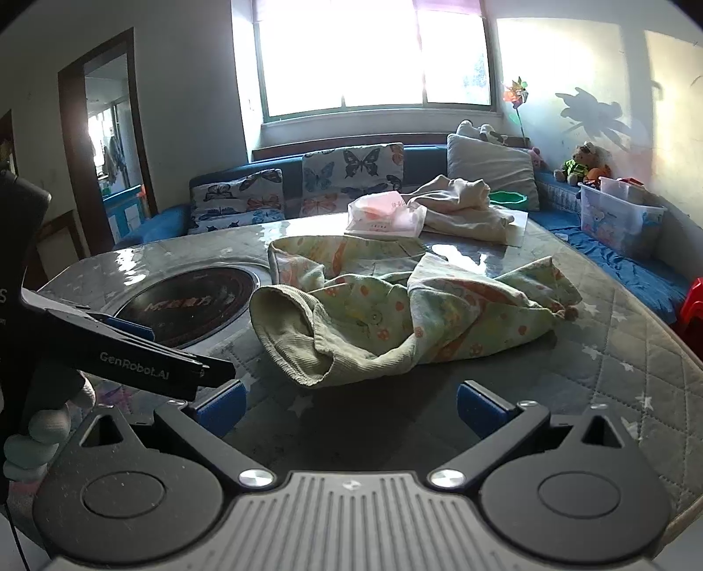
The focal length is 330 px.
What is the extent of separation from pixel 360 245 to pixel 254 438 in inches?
11.85

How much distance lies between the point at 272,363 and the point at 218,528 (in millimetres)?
249

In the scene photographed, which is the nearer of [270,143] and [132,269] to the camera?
[132,269]

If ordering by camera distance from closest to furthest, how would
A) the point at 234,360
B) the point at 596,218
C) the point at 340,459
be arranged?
the point at 340,459 < the point at 234,360 < the point at 596,218

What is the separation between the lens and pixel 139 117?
171.1 cm

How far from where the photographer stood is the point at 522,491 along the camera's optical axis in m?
0.047

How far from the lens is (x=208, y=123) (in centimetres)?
181.8

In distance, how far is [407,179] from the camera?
75.05 inches

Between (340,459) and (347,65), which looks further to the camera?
(347,65)

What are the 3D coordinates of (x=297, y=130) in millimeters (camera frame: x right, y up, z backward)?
(-433, 1409, -2369)

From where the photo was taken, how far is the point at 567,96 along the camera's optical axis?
1428mm

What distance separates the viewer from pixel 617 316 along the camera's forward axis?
28.1cm

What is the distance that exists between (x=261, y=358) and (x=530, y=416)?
0.825ft

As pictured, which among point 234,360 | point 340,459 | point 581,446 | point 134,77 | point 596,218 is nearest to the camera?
point 581,446

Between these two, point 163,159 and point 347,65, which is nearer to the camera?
point 163,159

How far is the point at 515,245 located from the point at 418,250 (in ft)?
0.540

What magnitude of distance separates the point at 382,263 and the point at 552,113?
2201mm

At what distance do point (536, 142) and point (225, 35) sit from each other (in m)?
2.337

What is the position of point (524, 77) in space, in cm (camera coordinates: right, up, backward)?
(133.5, 173.3, -179.8)

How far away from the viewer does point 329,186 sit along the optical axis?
6.038ft

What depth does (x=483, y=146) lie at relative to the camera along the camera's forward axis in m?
1.761

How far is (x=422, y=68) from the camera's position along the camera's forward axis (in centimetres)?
227.2

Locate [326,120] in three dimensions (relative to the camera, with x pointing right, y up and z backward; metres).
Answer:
(-0.194, 1.484, -2.346)
